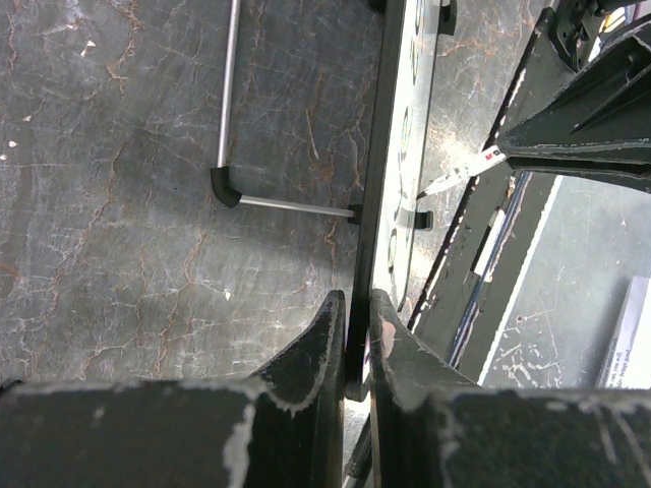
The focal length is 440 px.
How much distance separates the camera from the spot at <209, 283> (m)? 0.274 m from the camera.
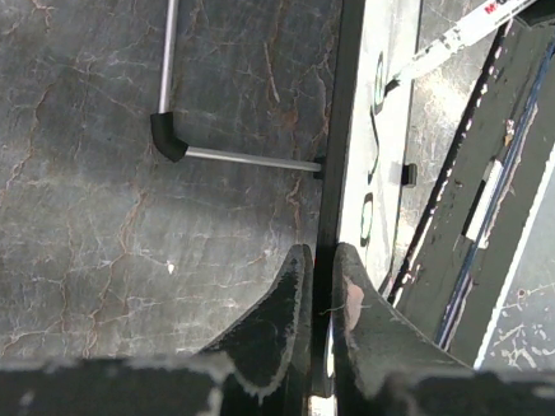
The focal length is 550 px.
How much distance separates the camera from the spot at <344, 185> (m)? 0.140 m from the camera.
